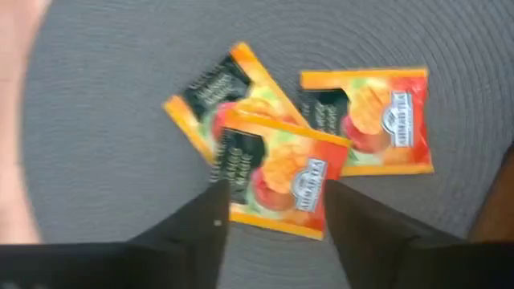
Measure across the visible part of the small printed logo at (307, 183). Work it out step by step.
Actual size ≈ 3.2 cm
Opposite edges: (300, 210), (315, 159)
Apparent size = √((315 − 300)² + (210 − 159)²) = 53 px
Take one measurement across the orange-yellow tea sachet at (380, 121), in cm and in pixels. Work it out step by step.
Actual size ≈ 7.0 cm
Opposite edges: (309, 123), (424, 120)
Apparent size = √((424 − 309)² + (123 − 120)²) = 115 px
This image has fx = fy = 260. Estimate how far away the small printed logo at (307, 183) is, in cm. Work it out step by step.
Depth = focal length × actual size ÷ apparent size = 260 × 3.2 ÷ 53 = 15.7 cm
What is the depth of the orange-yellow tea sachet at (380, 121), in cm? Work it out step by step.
Depth = focal length × actual size ÷ apparent size = 260 × 7.0 ÷ 115 = 15.8 cm
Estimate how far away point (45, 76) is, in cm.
17.8
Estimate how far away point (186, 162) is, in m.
0.168
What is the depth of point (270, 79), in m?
0.165
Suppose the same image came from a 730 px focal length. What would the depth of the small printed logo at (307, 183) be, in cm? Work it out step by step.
Depth = focal length × actual size ÷ apparent size = 730 × 3.2 ÷ 53 = 44.1 cm
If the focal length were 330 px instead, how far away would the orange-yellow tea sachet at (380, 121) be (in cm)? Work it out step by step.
Depth = focal length × actual size ÷ apparent size = 330 × 7.0 ÷ 115 = 20.1 cm
